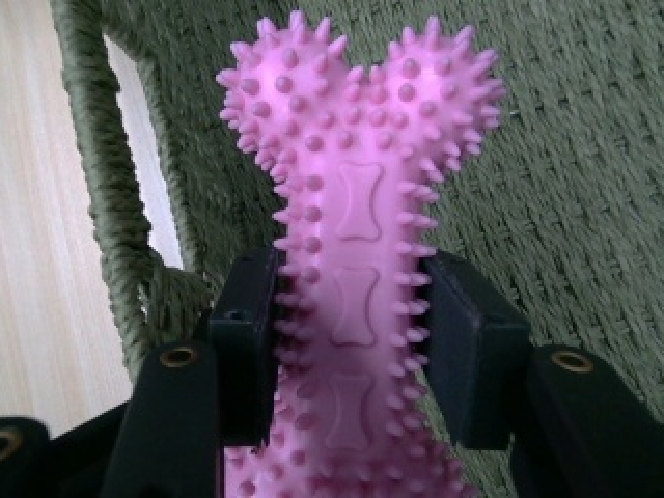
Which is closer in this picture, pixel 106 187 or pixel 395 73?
pixel 395 73

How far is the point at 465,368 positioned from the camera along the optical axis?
7.2 centimetres

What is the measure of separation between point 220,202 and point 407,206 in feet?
0.444

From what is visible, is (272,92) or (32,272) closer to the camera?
(272,92)

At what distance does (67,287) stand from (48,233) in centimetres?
3.3

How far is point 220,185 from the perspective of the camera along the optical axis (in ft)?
0.667

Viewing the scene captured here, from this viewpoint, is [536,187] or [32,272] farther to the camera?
[32,272]

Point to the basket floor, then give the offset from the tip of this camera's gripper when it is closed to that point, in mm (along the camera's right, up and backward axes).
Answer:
[611, 187], offset (118, 33, -87)

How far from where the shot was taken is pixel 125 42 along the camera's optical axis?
0.477 ft

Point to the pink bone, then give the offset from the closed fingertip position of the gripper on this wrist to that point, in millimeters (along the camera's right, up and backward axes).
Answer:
(351, 270), offset (2, 3, 38)

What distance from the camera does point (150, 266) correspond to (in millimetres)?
111

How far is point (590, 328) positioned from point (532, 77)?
11.3 cm

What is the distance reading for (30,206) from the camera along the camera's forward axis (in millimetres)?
242

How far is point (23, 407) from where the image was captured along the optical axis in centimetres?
23.1

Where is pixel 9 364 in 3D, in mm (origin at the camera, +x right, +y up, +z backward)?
(-177, -63, -234)

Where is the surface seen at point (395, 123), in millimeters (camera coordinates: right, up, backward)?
(10, 20, -74)

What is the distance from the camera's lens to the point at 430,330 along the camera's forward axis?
0.273 feet

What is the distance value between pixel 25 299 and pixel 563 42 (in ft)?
0.982

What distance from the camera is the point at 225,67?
0.224 meters
